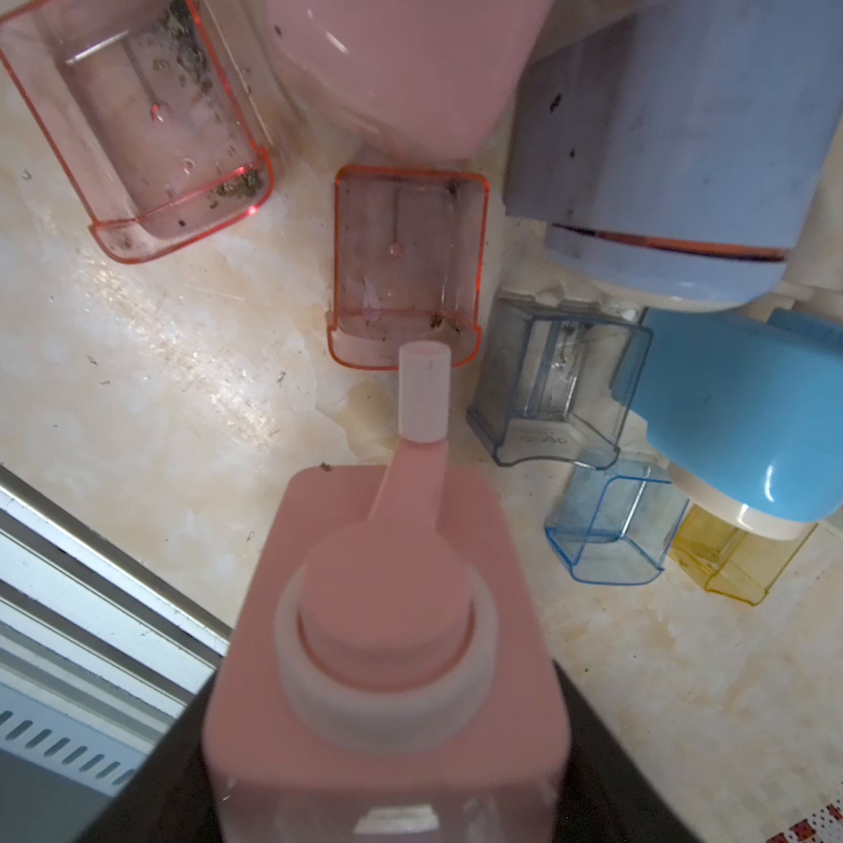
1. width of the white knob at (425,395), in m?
Best guess: 0.013m.
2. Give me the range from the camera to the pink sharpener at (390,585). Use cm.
Close to 7.6cm.
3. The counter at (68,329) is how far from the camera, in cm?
The counter at (68,329) sits about 17.8cm away.
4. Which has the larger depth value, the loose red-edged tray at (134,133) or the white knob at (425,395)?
Farther: the loose red-edged tray
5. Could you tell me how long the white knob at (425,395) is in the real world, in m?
It's about 0.025m long.
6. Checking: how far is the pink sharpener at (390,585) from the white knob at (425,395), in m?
It's about 0.055m.
